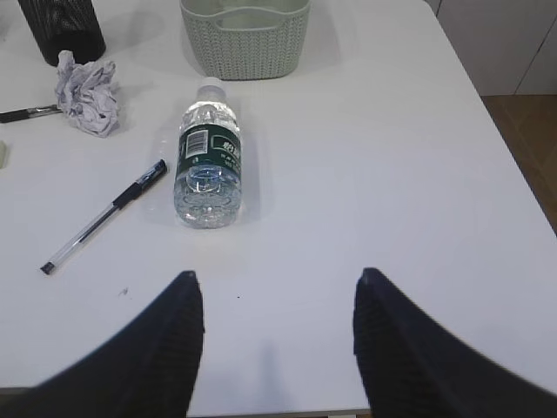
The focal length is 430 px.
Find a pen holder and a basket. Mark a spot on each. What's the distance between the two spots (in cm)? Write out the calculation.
Pen holder: at (61, 23), depth ≈ 51.0 cm
Basket: at (244, 39), depth ≈ 48.6 cm
Offset across the image ≈ 22.1 cm
Depth offset = 51.0 − 48.6 = 2.4 cm
Straight-line distance = √(offset across the image² + depth offset²) = √(22.1² + 2.4²) = 22.2 cm
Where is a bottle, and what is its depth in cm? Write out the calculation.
Location: (207, 186)
Edge pixels: (178, 152), (240, 152)
Size in the image = 240 − 178 = 62 px
Actual size ≈ 5.7 cm
Distance from the camera = focal length × actual size / size in the image = 430 × 5.7 / 62 = 39.5 cm
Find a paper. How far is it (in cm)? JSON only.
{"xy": [83, 93], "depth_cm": 46.8}
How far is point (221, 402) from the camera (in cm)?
31.1
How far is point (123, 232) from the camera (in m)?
0.400
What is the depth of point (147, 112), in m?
0.505
